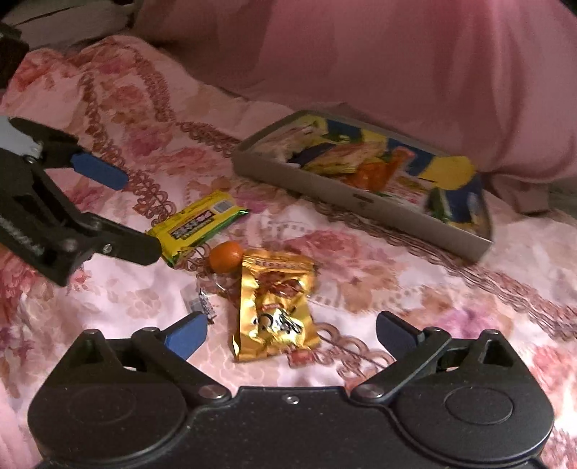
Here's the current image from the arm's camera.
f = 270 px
> Camera-wise, pixel (373,246) or pixel (254,256), which is closer?
Pixel (254,256)
> When you look at this picture and think about how far things are from the camera, which would you say is nearer, pixel (394,327) or pixel (202,360)?
Pixel (394,327)
> Need depth of pixel (356,252) from the camera. No need to be exact.
28 centimetres
> So which is further, pixel (298,293) or pixel (195,149)?
Pixel (195,149)
